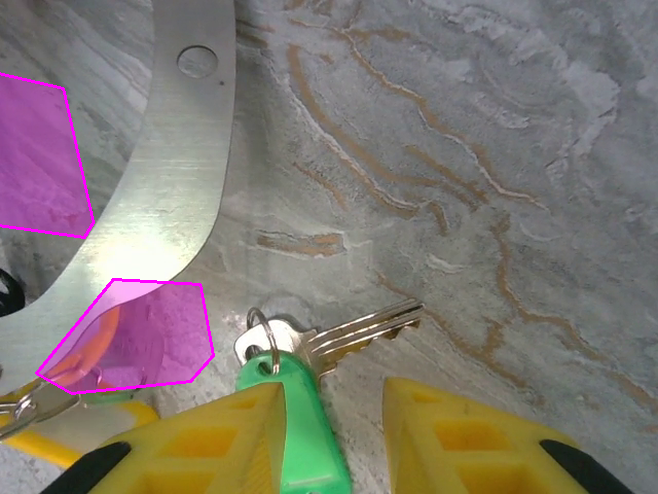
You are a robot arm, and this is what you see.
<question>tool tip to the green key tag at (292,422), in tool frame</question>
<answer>0.011 meters to the left, then 0.015 meters down, then 0.007 meters forward</answer>
